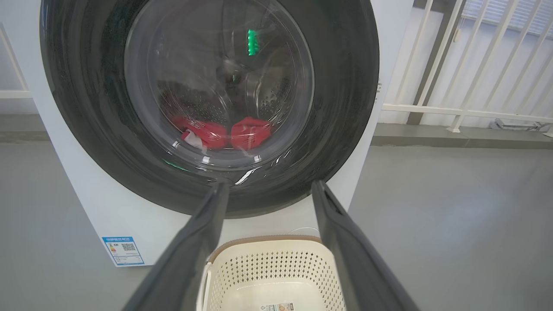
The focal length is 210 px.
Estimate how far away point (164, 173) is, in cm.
36.4
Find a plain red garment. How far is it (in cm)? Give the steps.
Location: (250, 132)
Opposite edges: (231, 133), (271, 133)
Apparent size = 271 - 231 = 40 px
True size ~ 8.8 cm
Depth = focal length * true size / apparent size = 210 * 8.8 / 40 = 46.2 cm
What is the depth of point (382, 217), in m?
0.76
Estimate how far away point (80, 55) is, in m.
0.26
